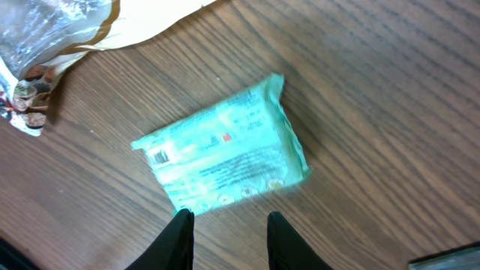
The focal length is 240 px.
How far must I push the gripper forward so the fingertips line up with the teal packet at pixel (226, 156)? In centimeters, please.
6.1cm.
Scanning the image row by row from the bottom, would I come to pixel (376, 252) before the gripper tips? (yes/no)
Yes.
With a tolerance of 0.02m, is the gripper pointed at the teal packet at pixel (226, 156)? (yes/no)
Yes.
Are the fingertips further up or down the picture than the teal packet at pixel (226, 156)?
Down.
